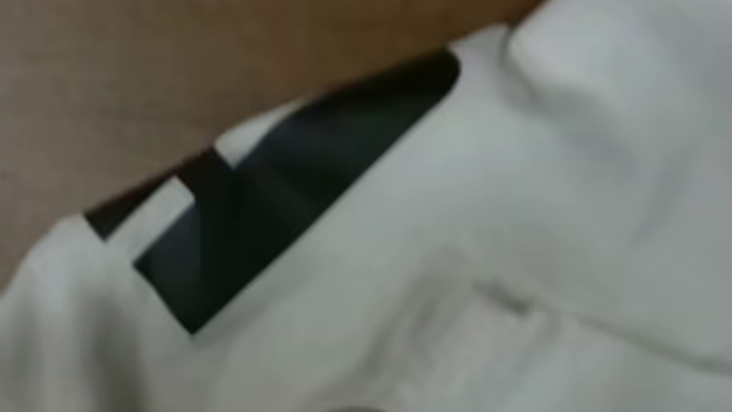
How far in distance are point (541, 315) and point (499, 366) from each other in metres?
0.013

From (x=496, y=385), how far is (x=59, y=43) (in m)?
0.132

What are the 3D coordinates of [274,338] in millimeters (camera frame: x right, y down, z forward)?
(-20, 29, 198)

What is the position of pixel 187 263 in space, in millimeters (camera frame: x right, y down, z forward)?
(-39, 13, 199)

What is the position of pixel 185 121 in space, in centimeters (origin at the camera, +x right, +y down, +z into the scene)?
(-4.2, -2.0, 21.1)

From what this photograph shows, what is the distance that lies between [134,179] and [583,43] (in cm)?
10.6

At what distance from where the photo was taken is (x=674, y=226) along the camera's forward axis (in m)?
0.180

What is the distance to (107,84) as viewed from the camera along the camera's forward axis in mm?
216

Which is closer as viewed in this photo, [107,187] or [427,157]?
[427,157]

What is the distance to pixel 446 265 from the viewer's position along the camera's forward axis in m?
0.192

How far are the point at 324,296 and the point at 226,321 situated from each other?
0.075 ft

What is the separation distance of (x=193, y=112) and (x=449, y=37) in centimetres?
6.2

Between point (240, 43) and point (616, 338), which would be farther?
point (240, 43)

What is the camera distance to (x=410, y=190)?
0.192 metres

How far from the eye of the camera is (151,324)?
20.4cm

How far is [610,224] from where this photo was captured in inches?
7.20

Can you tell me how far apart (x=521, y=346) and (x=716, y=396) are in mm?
38

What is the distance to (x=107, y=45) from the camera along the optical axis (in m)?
0.216

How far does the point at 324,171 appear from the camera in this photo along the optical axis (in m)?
0.195

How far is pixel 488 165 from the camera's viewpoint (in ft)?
0.616

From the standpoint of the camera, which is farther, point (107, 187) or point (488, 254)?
point (107, 187)
